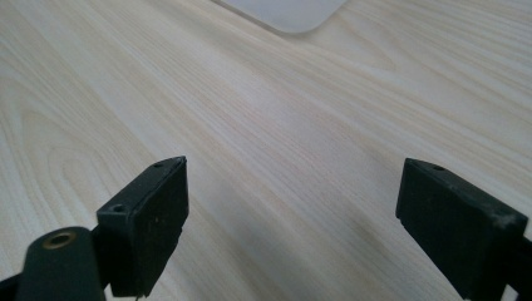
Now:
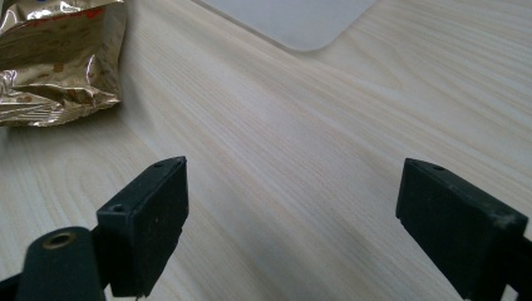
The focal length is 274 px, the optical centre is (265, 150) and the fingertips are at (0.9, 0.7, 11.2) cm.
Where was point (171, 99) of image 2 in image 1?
[157, 85]
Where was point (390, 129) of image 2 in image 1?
[383, 111]
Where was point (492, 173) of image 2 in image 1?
[488, 154]
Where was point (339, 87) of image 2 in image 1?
[330, 69]
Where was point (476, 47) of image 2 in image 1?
[472, 26]
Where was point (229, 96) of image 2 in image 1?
[216, 80]
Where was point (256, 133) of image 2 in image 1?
[244, 117]
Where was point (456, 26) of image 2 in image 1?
[451, 6]
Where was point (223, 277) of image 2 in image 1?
[217, 272]
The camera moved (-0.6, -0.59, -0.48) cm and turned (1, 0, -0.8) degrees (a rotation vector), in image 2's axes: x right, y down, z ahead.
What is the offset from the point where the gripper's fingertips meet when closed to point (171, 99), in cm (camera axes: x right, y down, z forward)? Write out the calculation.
Match in image 1: (157, 85)
Lens distortion: small
Corrected for the turn = (157, 85) rotated by (-1, 0, 0.8) degrees = (158, 89)
Disparity in x = 158 − 171 = -13 px
Pixels from centre = 158 − 265 = -107 px
Depth = (focal length × move right − pixels from centre × move ahead) / disparity = (274 × (-0.6) − (-107) × (-0.48)) / (-13) = (-164.4 − 51.36) / (-13) = -215.76 / (-13) = 16.6 cm
Right of the camera = (x − centre x) × depth / focal length = (171 − 265) × 16.6 / 274 = -5.7 cm
Down from the camera = (y − centre y) × depth / focal length = (99 − 150) × 16.6 / 274 = -3.1 cm
From the fingertips = (right, down, depth) − fingertips = (-5.7, -3.1, 16.6) − (0.9, 0.7, 11.2) = (-6.6, -3.8, 5.4) cm
Between the fingers? no
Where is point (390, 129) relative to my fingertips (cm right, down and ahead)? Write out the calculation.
Match in image 1: (383, 111)
Lens distortion: small
Corrected for the turn = (383, 111) rotated by (-1, 0, 0.8) degrees = (383, 118)
Disparity in y = 118 − 129 = -11 px
Pixels from centre = 118 − 150 = -32 px
Depth = (focal length × move down − pixels from centre × move ahead) / disparity = (274 × (-0.59) − (-32) × (-0.48)) / (-11) = (-161.66 − 15.36) / (-11) = -177.02 / (-11) = 16.1 cm
Right of the camera = (x − centre x) × depth / focal length = (390 − 265) × 16.1 / 274 = 7.3 cm
Down from the camera = (y − centre y) × depth / focal length = (129 − 150) × 16.1 / 274 = -1.2 cm
From the fingertips = (right, down, depth) − fingertips = (7.3, -1.2, 16.1) − (0.9, 0.7, 11.2) = (6.4, -1.9, 4.9) cm
Between the fingers? no
